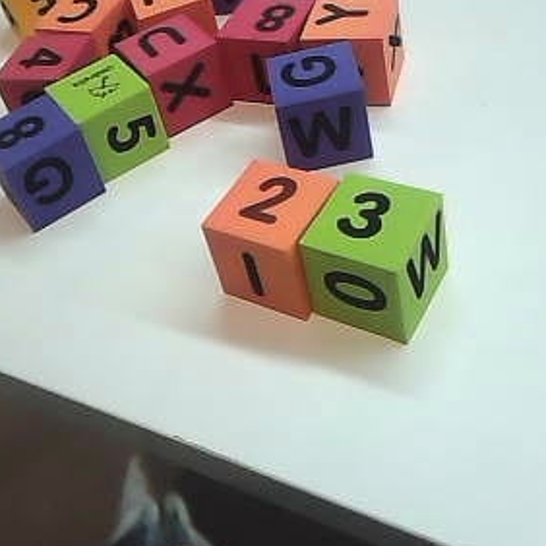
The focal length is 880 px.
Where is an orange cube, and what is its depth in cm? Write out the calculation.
Pixel: (268, 235)
Opposite edges: (251, 301), (277, 162)
Apparent size = √((277 - 251)² + (301 - 162)²) = 141 px
Physical size ≈ 7.1 cm
Distance = focal length × physical size / apparent size = 880 × 7.1 / 141 = 44.3 cm
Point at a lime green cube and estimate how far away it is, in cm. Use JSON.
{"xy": [374, 256], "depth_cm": 38.4}
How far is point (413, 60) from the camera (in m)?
0.57
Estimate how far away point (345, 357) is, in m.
0.41
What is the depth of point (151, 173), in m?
0.54
